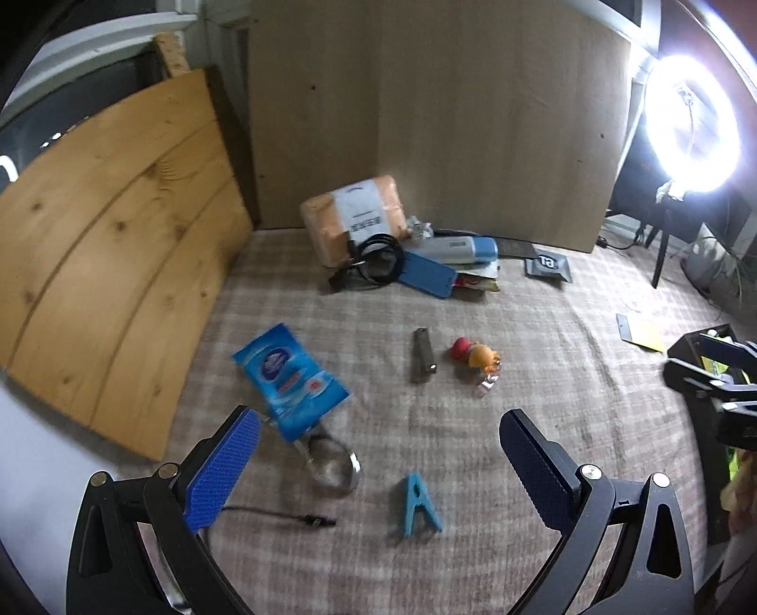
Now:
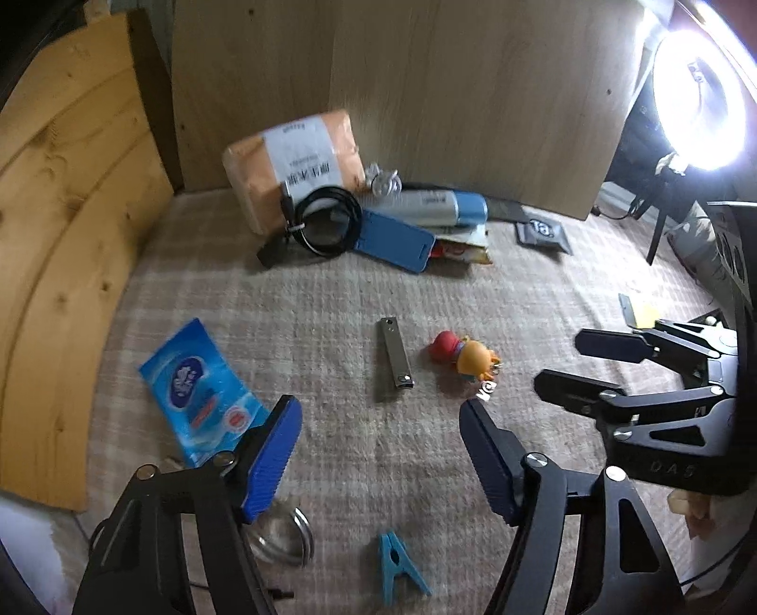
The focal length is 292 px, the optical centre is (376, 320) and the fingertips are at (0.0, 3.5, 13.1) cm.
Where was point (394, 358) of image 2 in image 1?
[425, 355]
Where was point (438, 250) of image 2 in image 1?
[460, 281]
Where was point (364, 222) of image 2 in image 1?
[405, 260]
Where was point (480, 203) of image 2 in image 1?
[492, 245]
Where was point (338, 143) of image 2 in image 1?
[387, 201]
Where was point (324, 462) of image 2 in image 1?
[372, 421]
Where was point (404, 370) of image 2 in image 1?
[431, 362]
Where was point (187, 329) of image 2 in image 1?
[274, 330]
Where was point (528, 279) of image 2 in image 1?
[531, 303]
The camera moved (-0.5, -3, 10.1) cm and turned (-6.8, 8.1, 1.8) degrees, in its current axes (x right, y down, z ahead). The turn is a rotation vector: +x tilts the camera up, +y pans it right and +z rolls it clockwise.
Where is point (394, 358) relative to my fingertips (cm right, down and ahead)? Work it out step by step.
Match in image 1: (425, 355)
Lens distortion: small
Without the rotation = (425, 355) rotated by (6.8, -8.1, -1.8) degrees = (384, 319)
Parallax in y = 319 - 358 = -39 px
Pixels from centre = 319 - 320 = -1 px
Depth = (focal length · move down - pixels from centre · move ahead) / parallax = (292 · (-3) - (-1) · 10.1) / (-39) = (-876 - (-10.1)) / (-39) = -865.9 / (-39) = 22.2 cm
Right of the camera = (x - centre x) · depth / focal length = (394 - 376) · 22.2 / 292 = 1.4 cm
Down from the camera = (y - centre y) · depth / focal length = (358 - 320) · 22.2 / 292 = 2.9 cm
From the fingertips = (right, down, depth) - fingertips = (1.4, 2.9, 22.2) - (0.0, 3.5, 13.1) = (1.4, -0.6, 9.1) cm
If I closed now, would that point be between the fingertips? no
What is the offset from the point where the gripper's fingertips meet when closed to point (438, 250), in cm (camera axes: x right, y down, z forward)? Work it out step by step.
Match in image 1: (460, 281)
Lens distortion: too large to triangulate
Depth by eye ≈ 27.1 cm
Right of the camera ≈ 6.0 cm
Down from the camera ≈ -6.8 cm
From the fingertips = (right, down, depth) - fingertips = (6.0, -6.8, 27.1) - (0.0, 3.5, 13.1) = (6.0, -10.3, 14.0) cm
If I closed now, would that point be between the fingertips? no
